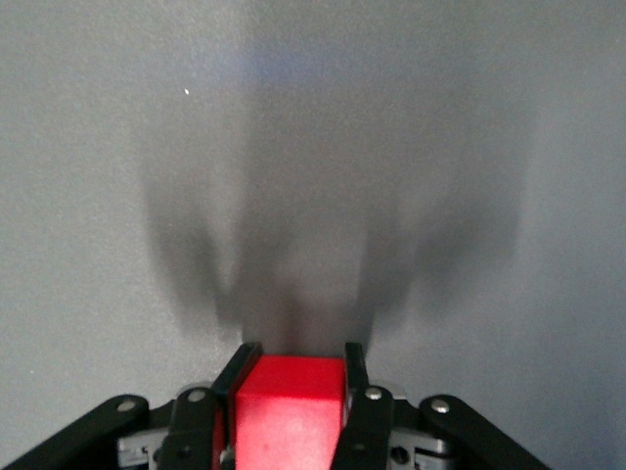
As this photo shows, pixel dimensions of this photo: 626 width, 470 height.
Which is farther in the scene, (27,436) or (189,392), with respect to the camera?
(27,436)

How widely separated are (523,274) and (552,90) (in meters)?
0.071

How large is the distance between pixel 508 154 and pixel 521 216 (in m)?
0.026

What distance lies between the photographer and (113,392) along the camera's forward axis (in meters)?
0.155

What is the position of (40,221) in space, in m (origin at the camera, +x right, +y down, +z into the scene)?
(-0.100, -0.005, 0.136)

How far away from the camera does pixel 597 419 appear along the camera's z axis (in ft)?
0.572

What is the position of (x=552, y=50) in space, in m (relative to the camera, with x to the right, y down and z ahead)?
(0.084, -0.066, 0.134)

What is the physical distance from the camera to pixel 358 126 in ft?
0.446

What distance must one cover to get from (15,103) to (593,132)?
20.7 centimetres

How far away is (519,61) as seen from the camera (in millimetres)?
134

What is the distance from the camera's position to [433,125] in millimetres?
138

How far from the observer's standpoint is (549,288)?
0.157 m

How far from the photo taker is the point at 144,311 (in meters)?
0.147

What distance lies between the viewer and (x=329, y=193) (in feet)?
0.463

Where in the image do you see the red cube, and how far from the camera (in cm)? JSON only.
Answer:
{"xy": [290, 414], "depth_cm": 12.7}

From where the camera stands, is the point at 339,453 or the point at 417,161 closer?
the point at 339,453

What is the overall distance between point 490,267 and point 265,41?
12.1 centimetres

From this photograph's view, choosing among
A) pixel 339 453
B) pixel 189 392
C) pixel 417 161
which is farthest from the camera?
pixel 417 161
